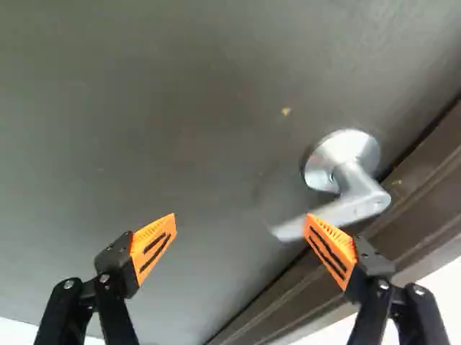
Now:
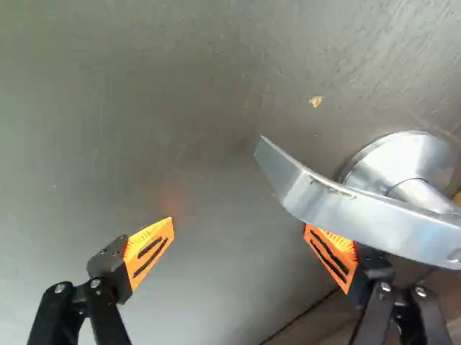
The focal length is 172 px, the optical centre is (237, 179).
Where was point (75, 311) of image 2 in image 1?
on the gripper
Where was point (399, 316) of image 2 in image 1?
on the gripper
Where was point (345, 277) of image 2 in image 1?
on the gripper
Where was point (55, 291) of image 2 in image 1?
on the gripper
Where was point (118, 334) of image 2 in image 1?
on the gripper
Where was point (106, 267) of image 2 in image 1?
on the gripper
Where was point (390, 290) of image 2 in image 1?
on the gripper
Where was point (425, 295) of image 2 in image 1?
on the gripper
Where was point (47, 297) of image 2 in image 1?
on the gripper
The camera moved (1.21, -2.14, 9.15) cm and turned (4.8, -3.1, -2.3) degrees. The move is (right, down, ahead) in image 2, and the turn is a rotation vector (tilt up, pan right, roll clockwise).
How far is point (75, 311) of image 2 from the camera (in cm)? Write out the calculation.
Same point in image 1: it moves with the camera, so can't triangulate
Estimated depth ≈ 9.2 cm
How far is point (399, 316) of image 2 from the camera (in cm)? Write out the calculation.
Same point in image 1: it moves with the camera, so can't triangulate
Estimated depth ≈ 9.1 cm
